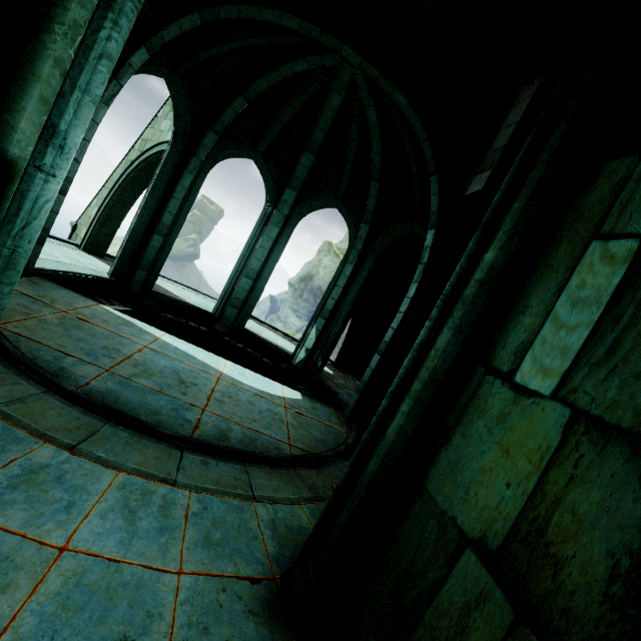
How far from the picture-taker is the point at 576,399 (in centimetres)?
182

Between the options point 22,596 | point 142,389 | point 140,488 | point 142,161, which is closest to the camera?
point 22,596

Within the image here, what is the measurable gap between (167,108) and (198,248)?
6871 cm

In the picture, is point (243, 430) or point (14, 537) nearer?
point (14, 537)

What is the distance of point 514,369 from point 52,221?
8924 millimetres

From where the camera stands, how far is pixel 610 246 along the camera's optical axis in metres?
2.06

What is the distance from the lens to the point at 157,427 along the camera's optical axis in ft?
13.6

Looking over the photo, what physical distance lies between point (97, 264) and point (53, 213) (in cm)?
422

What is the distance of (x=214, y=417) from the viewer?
17.6ft

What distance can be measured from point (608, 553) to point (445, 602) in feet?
3.40

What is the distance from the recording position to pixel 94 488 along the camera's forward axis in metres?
2.97

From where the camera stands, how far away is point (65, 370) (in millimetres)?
4543

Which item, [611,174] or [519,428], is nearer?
[519,428]

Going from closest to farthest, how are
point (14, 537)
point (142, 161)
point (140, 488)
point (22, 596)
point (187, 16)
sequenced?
point (22, 596) → point (14, 537) → point (140, 488) → point (187, 16) → point (142, 161)

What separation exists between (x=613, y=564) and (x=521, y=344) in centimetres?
132

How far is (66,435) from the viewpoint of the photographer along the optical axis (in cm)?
338

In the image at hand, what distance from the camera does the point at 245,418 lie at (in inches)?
231

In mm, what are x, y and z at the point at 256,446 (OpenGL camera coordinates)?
(-1022, -2019, -5148)

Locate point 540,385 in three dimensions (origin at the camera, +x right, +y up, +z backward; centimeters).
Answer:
(141, -42, -206)

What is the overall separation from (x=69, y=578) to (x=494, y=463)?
3.01 metres

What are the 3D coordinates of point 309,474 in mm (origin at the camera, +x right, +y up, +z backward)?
(-165, -2408, -5020)

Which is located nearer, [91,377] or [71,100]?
[71,100]

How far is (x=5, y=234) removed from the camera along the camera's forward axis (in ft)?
7.40
